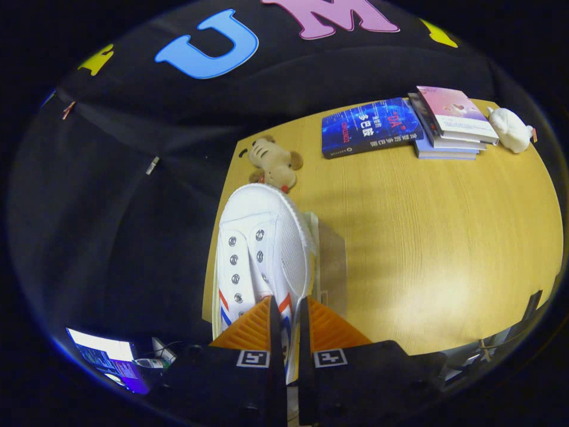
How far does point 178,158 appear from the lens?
34.05 inches

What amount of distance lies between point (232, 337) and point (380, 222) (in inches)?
14.74

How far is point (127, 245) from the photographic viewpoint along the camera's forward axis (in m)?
0.643

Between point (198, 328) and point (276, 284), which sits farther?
point (198, 328)

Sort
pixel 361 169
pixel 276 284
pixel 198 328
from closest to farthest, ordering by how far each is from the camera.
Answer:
pixel 276 284, pixel 361 169, pixel 198 328

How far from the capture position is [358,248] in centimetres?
37.6

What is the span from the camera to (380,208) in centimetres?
38.4

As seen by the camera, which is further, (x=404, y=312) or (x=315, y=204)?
(x=315, y=204)

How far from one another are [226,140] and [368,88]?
2.229ft

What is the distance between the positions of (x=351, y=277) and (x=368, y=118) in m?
0.453

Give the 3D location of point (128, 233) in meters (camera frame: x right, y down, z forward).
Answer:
(-0.699, 0.095, 0.662)

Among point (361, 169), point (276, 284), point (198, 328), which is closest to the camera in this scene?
point (276, 284)

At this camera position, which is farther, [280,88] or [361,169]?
[280,88]

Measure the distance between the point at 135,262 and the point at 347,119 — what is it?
40.31 inches

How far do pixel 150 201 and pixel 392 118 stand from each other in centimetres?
100.3

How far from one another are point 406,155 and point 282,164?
1.091 feet

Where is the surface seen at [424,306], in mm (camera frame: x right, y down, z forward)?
(261, 197, 251)

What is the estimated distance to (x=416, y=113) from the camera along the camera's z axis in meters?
0.369

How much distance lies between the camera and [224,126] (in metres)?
0.756

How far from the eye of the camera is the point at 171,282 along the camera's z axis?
2.489 feet

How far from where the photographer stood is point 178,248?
2.721ft

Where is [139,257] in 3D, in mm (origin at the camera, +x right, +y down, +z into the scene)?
(-656, 218, 676)

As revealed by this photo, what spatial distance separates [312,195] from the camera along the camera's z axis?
490 millimetres
